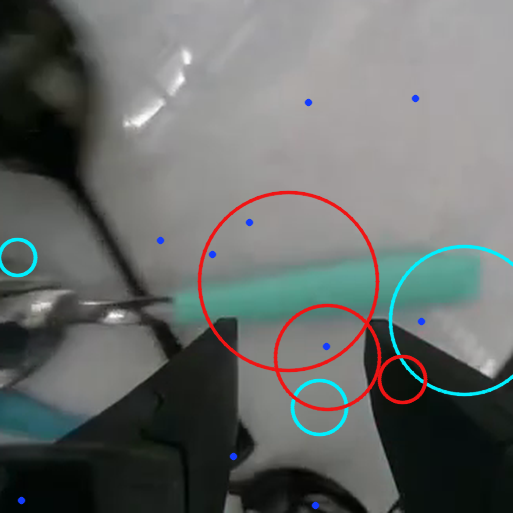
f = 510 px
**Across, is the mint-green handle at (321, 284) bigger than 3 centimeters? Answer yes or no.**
No.

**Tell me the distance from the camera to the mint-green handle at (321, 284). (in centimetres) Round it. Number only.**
18

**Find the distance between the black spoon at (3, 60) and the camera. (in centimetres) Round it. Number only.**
12

